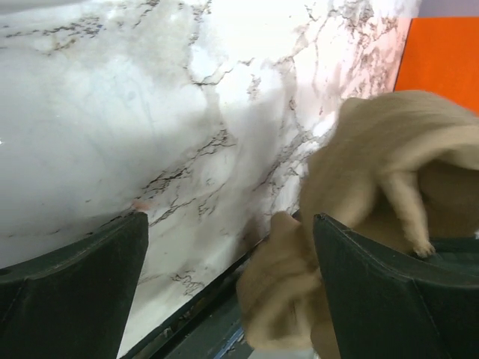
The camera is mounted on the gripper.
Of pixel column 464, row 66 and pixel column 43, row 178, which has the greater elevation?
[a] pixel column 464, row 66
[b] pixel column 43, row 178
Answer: [a] pixel column 464, row 66
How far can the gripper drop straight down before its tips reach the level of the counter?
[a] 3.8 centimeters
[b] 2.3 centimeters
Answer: [a] 3.8 centimeters
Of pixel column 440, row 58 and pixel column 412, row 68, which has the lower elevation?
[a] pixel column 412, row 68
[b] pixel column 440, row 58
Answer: [a] pixel column 412, row 68
